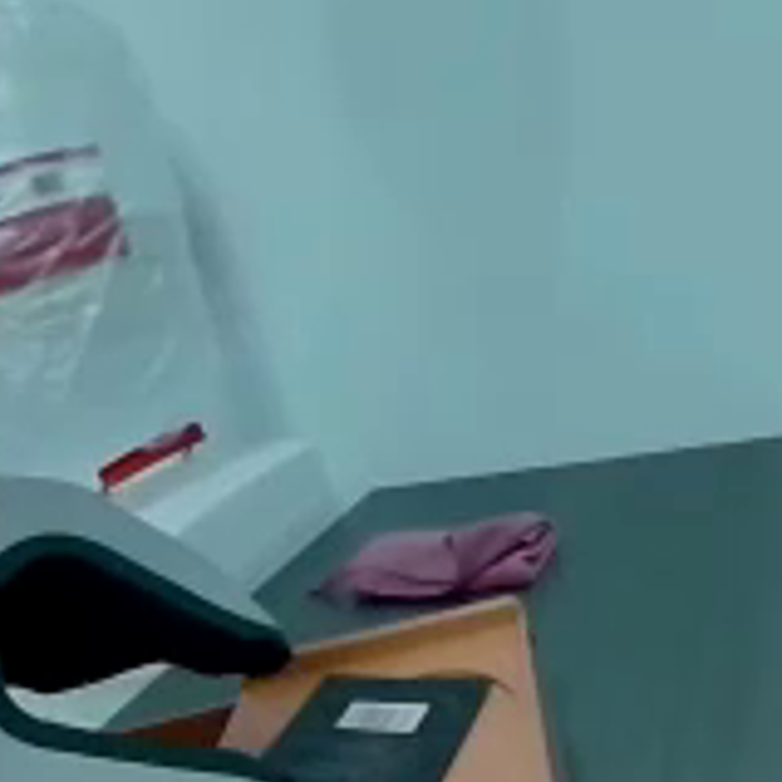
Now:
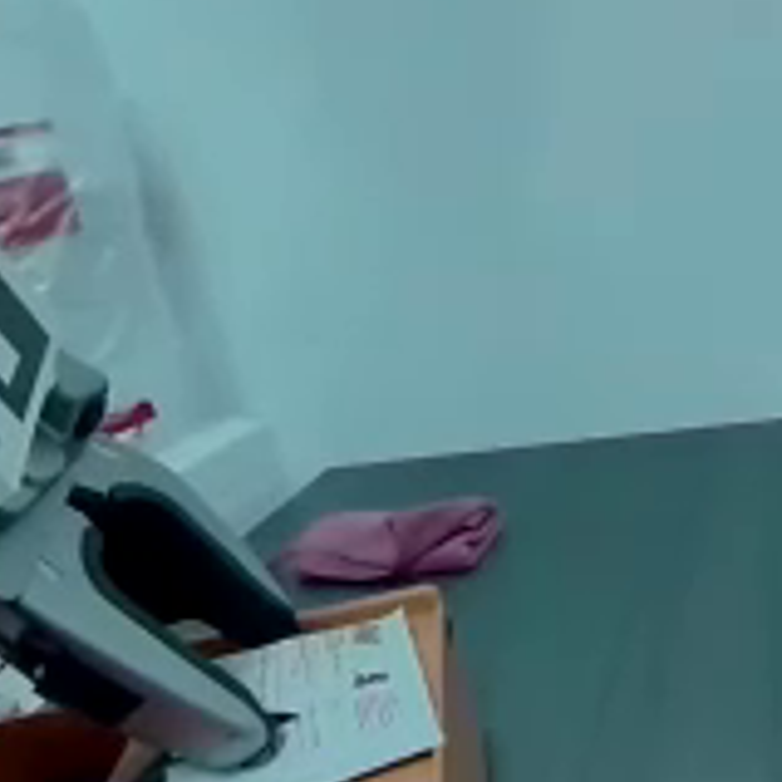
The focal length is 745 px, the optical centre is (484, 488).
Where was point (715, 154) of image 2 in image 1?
[759, 168]
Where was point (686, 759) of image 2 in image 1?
[767, 770]
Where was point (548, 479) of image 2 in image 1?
[600, 495]
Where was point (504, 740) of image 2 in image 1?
[580, 756]
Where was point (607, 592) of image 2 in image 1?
[671, 606]
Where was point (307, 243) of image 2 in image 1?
[351, 264]
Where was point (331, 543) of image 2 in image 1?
[389, 562]
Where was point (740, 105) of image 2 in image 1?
out of view
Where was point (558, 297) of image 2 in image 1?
[604, 313]
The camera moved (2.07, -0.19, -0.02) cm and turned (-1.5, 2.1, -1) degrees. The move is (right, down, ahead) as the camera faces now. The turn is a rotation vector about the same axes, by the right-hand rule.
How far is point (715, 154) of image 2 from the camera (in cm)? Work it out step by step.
Same point in image 1: (759, 168)
Lens distortion: too large to triangulate
Depth ≈ 54.8 cm
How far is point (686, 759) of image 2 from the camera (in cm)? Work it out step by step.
Same point in image 1: (767, 770)
Lens distortion: too large to triangulate
Depth ≈ 29.7 cm
